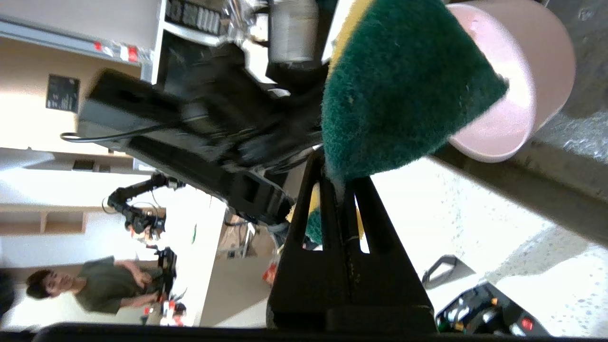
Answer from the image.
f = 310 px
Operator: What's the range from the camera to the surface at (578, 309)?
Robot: 11.4 in.
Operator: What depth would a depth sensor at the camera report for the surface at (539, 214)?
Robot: 12.7 in.
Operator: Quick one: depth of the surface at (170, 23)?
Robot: 43.1 in.
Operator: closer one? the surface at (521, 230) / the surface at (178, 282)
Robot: The surface at (521, 230).
